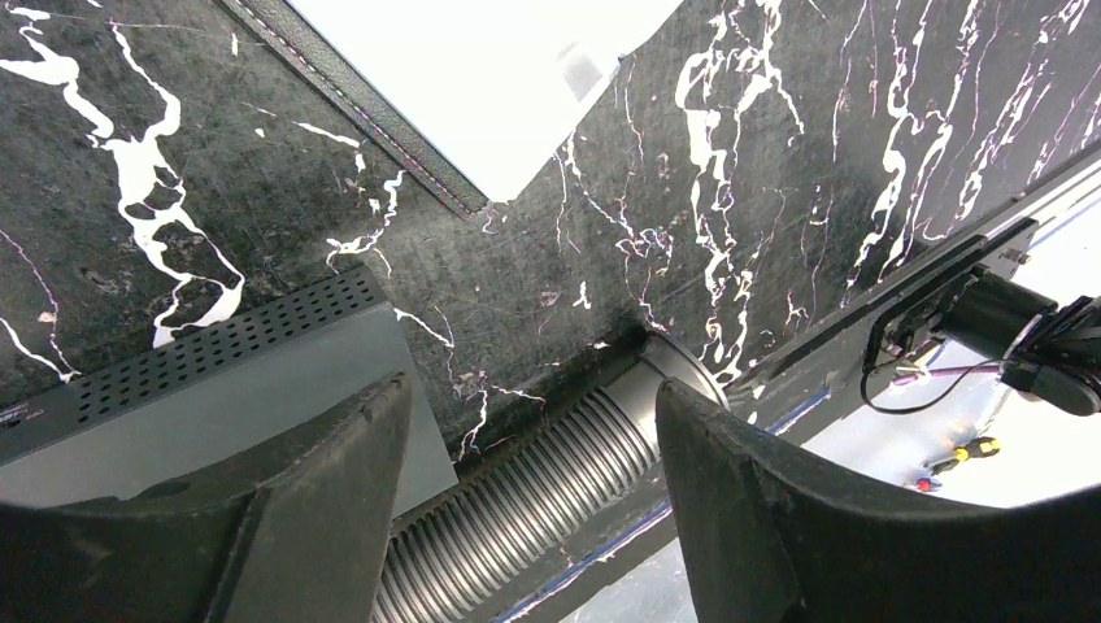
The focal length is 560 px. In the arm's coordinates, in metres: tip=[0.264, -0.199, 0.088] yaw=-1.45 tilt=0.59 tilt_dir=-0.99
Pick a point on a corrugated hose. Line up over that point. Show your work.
Corrugated hose: pixel (545, 487)
Where the gripper would land: (427, 261)
Offset right in the picture ≈ 0.029 m
Offset up in the picture ≈ -0.105 m
Picture right, in the arm's axes = (cos(yaw), sin(yaw)) = (cos(-1.45), sin(-1.45)) = (0.121, -0.993)
Picture up, in the arm's axes = (-sin(yaw), cos(yaw)) = (0.993, 0.121)
Move = offset right × picture right + offset up × picture up = 0.029 × (0.121, -0.993) + (-0.105) × (0.993, 0.121) = (-0.101, -0.042) m
New position = tip + move = (0.264, -0.199) + (-0.101, -0.042) = (0.163, -0.241) m
Distance to move = √((-0.101)² + (-0.042)²) = 0.109 m
Lined up already (within 0.02 m)? 0.109 ≥ 0.02, so no
